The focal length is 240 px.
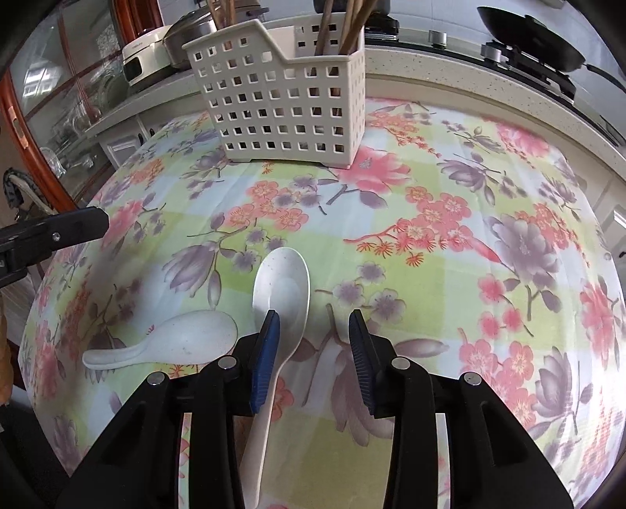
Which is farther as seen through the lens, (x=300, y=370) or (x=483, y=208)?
(x=483, y=208)

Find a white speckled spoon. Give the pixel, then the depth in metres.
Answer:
(184, 341), 0.133 metres

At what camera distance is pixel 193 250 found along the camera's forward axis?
18.0 centimetres

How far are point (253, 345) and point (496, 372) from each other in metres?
0.138

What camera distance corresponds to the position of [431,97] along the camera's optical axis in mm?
267

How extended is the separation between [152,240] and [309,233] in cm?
15.4

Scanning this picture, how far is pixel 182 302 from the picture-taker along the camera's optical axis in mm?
154

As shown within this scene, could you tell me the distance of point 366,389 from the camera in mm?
78

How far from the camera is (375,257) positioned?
158mm

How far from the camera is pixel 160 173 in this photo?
27.1cm

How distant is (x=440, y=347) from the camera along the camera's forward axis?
119 millimetres

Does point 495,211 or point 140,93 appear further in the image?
point 140,93

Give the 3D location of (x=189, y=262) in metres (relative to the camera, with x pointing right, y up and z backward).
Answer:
(-0.099, -0.003, -0.174)

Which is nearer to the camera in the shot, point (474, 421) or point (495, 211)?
point (474, 421)

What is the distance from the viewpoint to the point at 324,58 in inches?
4.99

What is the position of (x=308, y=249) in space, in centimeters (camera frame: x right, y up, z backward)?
(-0.4, 0.6, -16.7)

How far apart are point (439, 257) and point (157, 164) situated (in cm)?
38.8

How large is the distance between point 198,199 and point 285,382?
191mm
